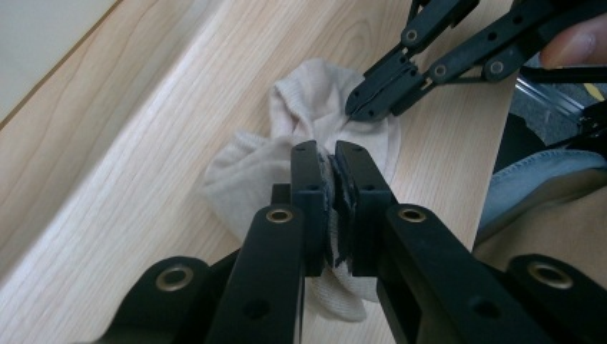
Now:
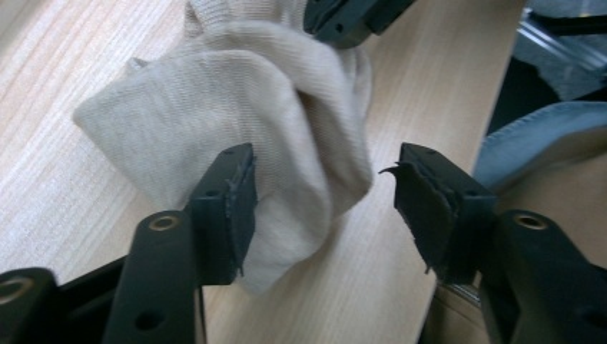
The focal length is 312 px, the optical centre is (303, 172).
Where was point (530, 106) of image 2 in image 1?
[521, 153]
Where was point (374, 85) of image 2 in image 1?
[406, 139]
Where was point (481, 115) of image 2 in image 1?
[488, 164]
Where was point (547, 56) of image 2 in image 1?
[528, 101]
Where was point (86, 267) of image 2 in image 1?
hidden
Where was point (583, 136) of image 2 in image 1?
[566, 180]
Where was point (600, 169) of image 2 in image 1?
[582, 209]
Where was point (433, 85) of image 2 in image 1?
[450, 139]
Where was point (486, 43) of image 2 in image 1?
[489, 107]
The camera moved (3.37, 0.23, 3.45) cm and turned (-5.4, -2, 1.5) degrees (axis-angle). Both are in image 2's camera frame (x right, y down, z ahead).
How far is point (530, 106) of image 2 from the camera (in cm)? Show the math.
Same point in image 1: (521, 153)
Lens distortion: small
Corrected for the turn = (521, 153) rotated by (5.4, 2, -1.5) degrees = (539, 116)
Disparity in y = 116 - 106 = 10 px
Pixels from centre = 116 - 172 = -56 px
Depth = (focal length × move down - pixels from centre × move ahead) / disparity = (312 × 0.23 - (-56) × 3.45) / 10 = (71.76 - (-193.2)) / 10 = 264.96 / 10 = 26.5 cm
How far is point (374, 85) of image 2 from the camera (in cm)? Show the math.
Same point in image 1: (406, 139)
Lens distortion: small
Corrected for the turn = (406, 139) rotated by (5.4, 2, -1.5) degrees = (419, 105)
Disparity in x = 419 - 374 = 45 px
Pixels from centre = 419 - 303 = 116 px
Depth = (focal length × move right - pixels from centre × move ahead) / disparity = (312 × 3.37 - 116 × 3.45) / 45 = (1051.44 - 400.2) / 45 = 651.24 / 45 = 14.5 cm
